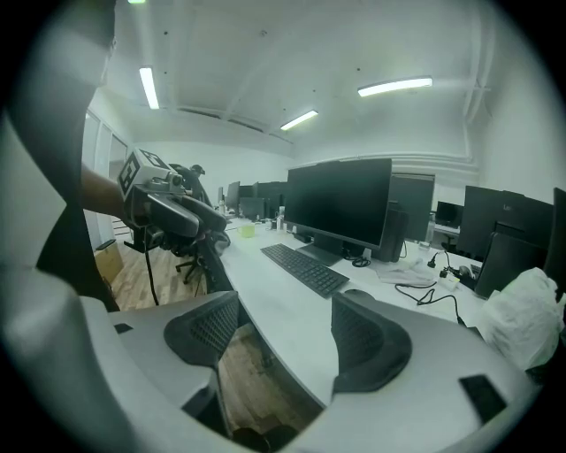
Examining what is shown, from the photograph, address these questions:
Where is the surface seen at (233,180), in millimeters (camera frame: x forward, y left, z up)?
(3725, 1514, 1408)

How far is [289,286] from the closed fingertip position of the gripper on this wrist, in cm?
33.9

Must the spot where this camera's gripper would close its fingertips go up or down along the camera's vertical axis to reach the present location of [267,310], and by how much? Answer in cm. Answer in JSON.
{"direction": "down", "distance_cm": 16.2}

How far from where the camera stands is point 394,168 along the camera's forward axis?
2270 mm

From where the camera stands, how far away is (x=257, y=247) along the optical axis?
0.733 metres

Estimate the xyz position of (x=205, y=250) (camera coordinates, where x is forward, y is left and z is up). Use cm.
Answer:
(45.5, 29.2, -8.8)

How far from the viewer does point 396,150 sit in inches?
82.40

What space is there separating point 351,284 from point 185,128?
473.7 centimetres

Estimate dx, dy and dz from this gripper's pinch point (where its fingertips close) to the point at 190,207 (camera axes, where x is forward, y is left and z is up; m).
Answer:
(0.096, 0.154, 0.087)

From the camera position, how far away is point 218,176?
11.433 feet

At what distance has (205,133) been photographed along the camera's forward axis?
3.056 meters

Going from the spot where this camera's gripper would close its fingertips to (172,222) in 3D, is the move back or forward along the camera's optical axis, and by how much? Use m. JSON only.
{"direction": "forward", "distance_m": 0.031}

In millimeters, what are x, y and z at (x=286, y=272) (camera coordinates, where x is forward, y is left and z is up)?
(491, -8, -173)

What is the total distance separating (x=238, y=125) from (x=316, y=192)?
4553 millimetres

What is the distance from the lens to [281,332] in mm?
251

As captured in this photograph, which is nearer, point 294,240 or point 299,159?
point 294,240

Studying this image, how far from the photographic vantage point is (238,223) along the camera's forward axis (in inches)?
51.35

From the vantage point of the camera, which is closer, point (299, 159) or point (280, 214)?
point (280, 214)

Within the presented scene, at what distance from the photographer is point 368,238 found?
438 millimetres

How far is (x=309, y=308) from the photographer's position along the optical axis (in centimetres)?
32.1

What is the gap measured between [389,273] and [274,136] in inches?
205.94

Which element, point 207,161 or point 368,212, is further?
point 207,161

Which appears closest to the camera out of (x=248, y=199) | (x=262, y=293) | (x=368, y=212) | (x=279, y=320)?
(x=279, y=320)

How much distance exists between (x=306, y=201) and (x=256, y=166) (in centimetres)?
399.4

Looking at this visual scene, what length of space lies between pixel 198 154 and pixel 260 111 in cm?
213.5

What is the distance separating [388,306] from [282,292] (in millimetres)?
372

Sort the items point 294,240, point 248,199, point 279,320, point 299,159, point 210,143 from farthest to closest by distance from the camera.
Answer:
1. point 299,159
2. point 210,143
3. point 248,199
4. point 294,240
5. point 279,320
